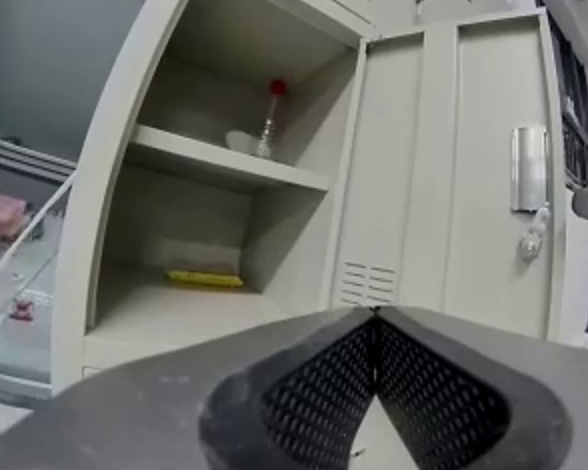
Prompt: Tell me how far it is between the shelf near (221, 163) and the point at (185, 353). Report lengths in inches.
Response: 12.1 in

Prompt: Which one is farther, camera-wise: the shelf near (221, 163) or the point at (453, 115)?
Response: The shelf near (221, 163)

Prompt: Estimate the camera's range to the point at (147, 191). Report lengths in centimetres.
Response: 64.5 cm

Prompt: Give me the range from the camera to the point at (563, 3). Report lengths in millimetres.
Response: 2290 mm

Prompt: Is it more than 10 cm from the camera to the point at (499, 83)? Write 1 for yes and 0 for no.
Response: 1

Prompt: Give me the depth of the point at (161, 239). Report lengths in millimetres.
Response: 669 mm

